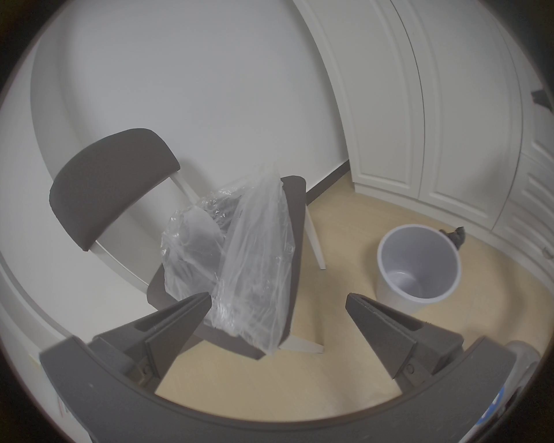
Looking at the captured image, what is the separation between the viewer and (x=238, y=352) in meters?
0.128

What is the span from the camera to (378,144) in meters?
0.564

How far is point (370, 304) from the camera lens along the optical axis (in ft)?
0.222

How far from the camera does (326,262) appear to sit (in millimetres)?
641

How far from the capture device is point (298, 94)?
2.165 ft

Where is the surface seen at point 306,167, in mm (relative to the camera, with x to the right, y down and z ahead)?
(186, -339, 876)

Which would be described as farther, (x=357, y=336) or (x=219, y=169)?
(x=219, y=169)

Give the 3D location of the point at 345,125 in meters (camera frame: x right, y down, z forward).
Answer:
(0.352, -0.493, 0.636)

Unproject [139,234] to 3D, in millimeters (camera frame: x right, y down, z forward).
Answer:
(-566, 53, 481)

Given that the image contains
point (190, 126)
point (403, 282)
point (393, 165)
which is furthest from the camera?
point (393, 165)

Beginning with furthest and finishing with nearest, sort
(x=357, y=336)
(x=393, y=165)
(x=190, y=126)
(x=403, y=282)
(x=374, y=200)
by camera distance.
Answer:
(x=374, y=200) → (x=393, y=165) → (x=190, y=126) → (x=403, y=282) → (x=357, y=336)

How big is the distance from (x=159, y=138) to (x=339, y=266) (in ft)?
2.735

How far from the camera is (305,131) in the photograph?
77.9 cm

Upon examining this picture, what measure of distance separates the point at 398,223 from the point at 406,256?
0.285 m

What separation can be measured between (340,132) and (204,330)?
4.013 feet

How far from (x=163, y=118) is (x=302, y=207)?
633mm

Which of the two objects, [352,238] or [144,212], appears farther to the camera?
[352,238]

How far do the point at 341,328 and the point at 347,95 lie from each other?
95.2cm

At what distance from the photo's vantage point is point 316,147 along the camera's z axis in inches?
33.75

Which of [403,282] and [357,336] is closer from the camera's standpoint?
[357,336]

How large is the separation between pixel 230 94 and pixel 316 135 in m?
0.545

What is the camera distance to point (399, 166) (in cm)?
54.1
